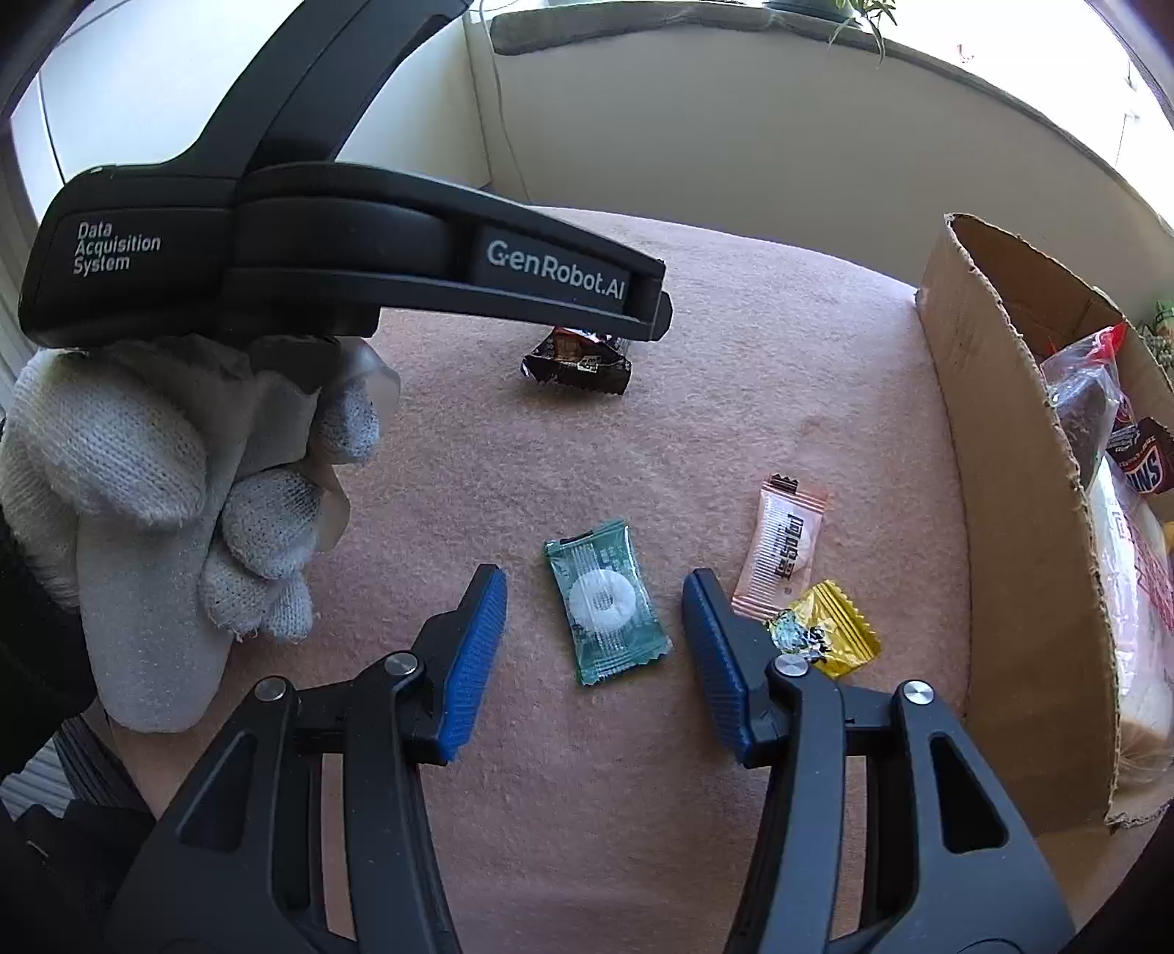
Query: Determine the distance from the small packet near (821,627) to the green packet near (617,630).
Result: 56mm
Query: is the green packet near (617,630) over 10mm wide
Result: yes
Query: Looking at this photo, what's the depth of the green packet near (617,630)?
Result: 114mm
